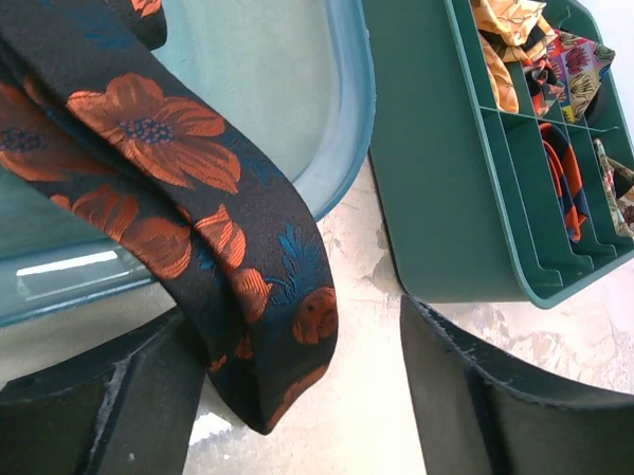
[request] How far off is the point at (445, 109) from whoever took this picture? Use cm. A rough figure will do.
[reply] 21 centimetres.
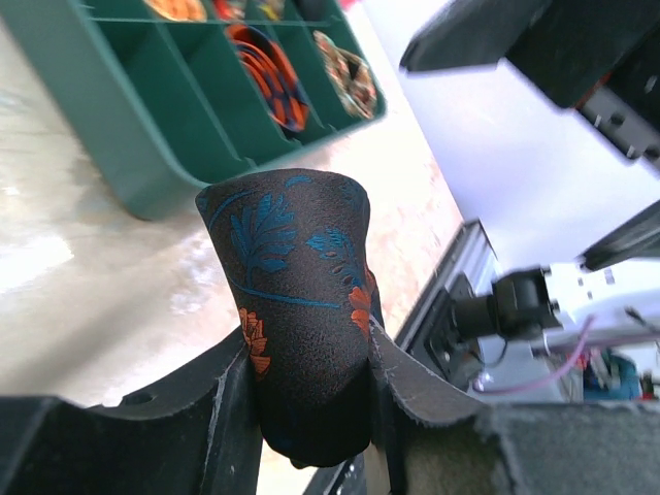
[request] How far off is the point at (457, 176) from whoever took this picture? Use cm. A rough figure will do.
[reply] 80 centimetres.
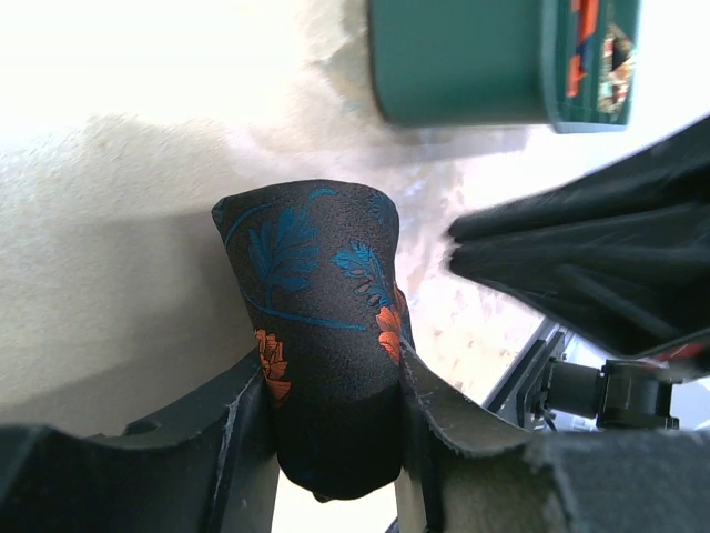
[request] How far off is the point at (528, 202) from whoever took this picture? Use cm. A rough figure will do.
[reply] 15 centimetres.
